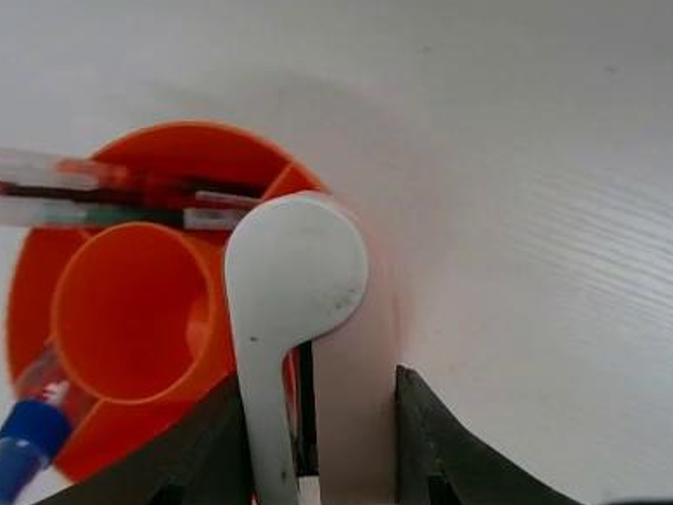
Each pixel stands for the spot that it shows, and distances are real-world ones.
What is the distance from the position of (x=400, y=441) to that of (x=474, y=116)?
0.229m

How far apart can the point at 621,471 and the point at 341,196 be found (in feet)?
0.588

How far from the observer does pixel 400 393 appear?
130mm

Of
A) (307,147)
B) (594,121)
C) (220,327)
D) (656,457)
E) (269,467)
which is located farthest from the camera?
(307,147)

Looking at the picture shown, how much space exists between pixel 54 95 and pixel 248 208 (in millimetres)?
181

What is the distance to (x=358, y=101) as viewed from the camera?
347 millimetres

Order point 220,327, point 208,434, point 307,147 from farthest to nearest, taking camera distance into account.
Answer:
point 307,147, point 220,327, point 208,434

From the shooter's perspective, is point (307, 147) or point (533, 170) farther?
point (307, 147)

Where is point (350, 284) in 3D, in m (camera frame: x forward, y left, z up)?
(0.121, -0.002, -0.006)

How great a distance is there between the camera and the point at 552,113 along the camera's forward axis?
0.318 meters

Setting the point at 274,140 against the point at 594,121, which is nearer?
the point at 594,121

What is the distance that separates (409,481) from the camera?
117 millimetres

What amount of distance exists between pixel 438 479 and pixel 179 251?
20.4 centimetres

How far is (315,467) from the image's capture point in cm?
13.5

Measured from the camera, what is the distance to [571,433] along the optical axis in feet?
0.954

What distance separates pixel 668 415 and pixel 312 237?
0.745 feet

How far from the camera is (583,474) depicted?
11.27 inches

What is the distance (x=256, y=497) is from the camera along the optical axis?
131mm

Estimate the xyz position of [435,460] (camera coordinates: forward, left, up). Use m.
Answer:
(0.091, -0.013, -0.028)

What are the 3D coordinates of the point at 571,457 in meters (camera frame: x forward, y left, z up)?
(0.289, -0.102, -0.089)

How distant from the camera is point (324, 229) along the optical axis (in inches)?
4.78

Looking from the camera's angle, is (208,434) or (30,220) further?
(30,220)

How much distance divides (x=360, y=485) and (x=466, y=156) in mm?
220
